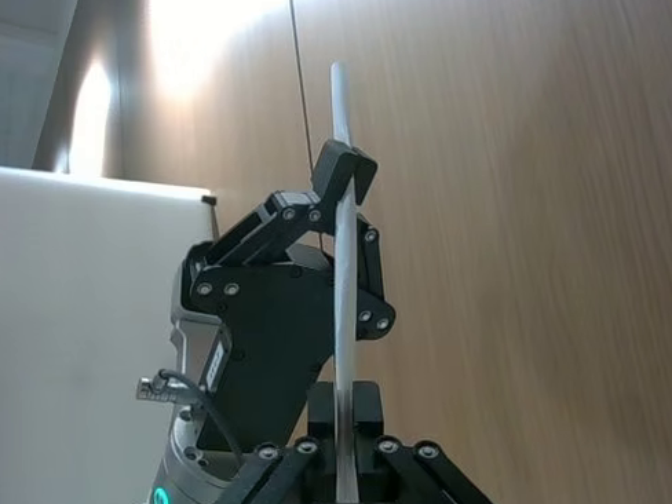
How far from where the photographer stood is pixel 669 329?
0.390m

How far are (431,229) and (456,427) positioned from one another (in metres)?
0.208

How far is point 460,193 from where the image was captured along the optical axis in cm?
55.8

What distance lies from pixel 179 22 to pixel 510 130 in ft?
3.677

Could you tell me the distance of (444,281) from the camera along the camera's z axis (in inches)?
22.54

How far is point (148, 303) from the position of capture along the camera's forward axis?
3.269 ft

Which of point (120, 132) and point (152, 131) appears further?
point (120, 132)

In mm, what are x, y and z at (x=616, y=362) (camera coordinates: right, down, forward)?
(214, 85, 419)

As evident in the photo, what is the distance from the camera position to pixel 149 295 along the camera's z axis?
1.004m

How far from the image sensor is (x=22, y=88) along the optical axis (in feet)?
14.274

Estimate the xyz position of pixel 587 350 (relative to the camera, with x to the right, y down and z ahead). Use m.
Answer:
(0.201, 0.079, 0.439)

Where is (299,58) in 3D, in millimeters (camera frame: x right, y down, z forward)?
(-56, -293, 834)

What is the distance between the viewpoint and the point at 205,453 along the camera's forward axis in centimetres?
26.5

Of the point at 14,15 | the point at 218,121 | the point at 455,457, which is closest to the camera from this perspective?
the point at 455,457

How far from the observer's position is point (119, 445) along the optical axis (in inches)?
34.99

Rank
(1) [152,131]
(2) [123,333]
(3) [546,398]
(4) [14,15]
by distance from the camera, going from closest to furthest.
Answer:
(3) [546,398]
(2) [123,333]
(1) [152,131]
(4) [14,15]

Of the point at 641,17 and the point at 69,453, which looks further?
the point at 69,453

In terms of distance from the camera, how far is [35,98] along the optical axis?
4417 millimetres

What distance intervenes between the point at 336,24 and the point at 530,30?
330 mm

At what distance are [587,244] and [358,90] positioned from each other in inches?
14.68

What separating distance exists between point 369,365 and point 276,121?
45.6cm

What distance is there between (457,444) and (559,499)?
11.3 cm

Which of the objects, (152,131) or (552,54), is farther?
(152,131)
